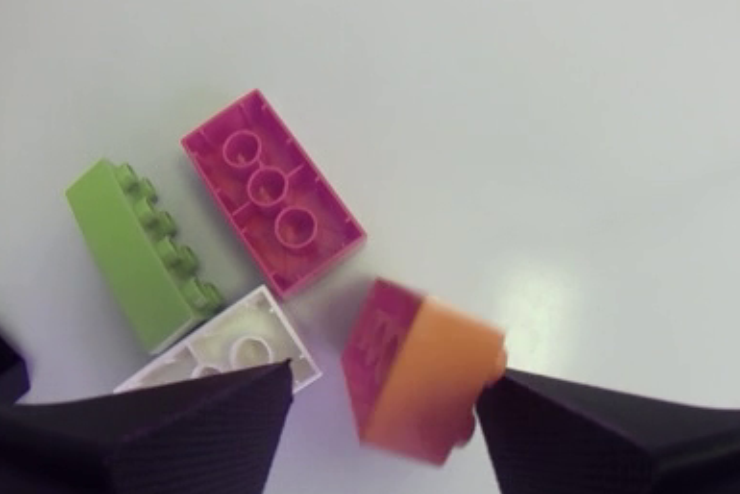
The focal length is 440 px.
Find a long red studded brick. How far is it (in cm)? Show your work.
Position in the image: (271, 193)
Edge pixels: (229, 221), (313, 163)
Size in pixels = sqrt((313 - 229)^2 + (221 - 163)^2) = 102 px
Physical size ≈ 3.1 cm
Depth = focal length * physical size / size in pixels = 440 * 3.1 / 102 = 13.4 cm
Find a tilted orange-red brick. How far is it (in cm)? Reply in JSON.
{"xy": [418, 381], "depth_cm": 9.4}
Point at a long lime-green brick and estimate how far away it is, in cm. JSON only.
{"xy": [143, 256], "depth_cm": 11.4}
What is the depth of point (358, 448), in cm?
14.0
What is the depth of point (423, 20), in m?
0.166
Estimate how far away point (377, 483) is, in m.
0.138
